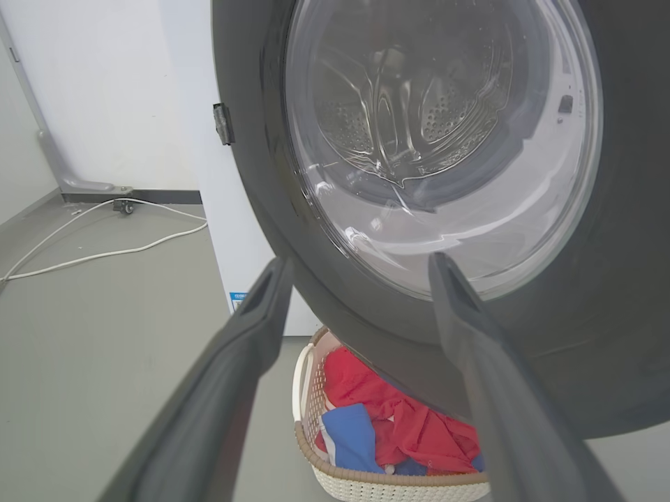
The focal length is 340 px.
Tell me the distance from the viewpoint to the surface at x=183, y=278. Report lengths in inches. 35.1
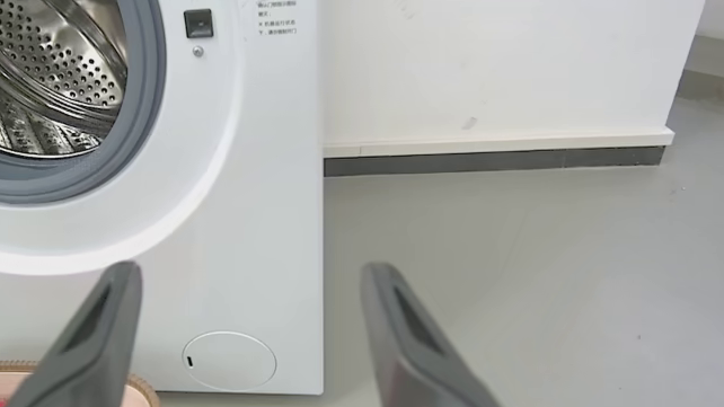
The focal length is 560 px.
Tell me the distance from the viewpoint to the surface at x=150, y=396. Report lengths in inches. 20.1
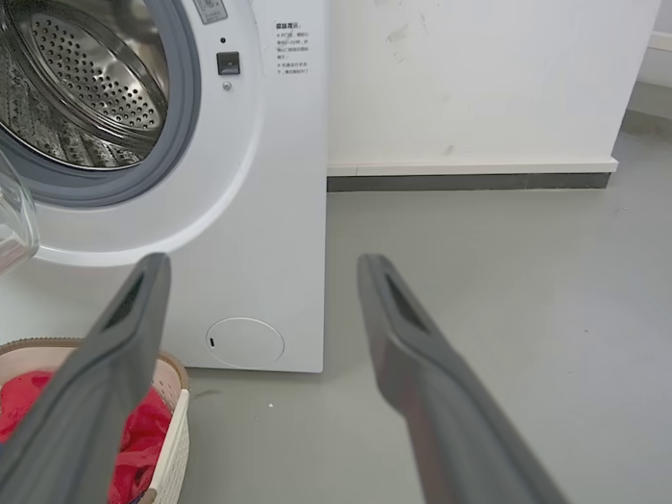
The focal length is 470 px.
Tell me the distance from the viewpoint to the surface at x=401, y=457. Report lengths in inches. 25.7
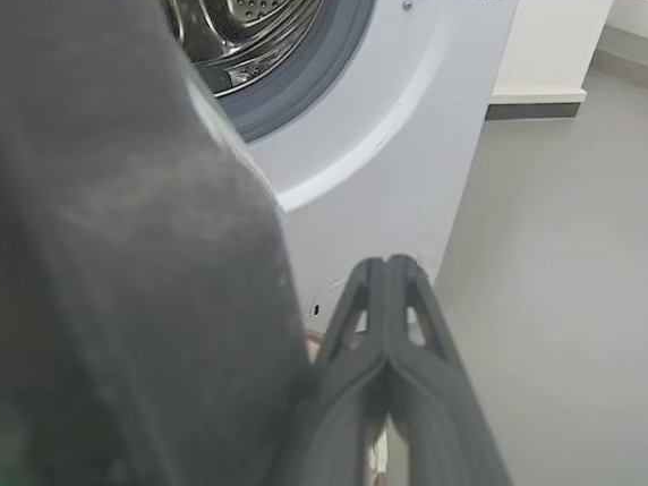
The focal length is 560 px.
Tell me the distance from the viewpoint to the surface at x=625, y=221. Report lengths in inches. 39.9
